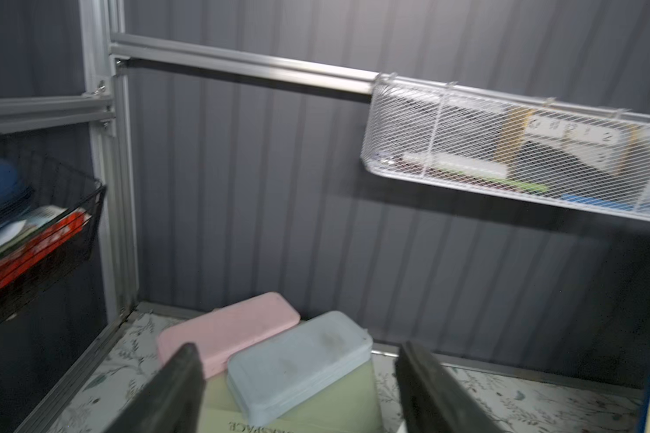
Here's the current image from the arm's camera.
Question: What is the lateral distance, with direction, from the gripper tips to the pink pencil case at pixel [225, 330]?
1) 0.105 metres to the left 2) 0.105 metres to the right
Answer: 1

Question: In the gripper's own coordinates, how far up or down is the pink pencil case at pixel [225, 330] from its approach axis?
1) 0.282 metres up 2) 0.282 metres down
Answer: 2

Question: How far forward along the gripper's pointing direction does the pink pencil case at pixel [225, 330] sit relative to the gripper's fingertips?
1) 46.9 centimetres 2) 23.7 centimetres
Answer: 2

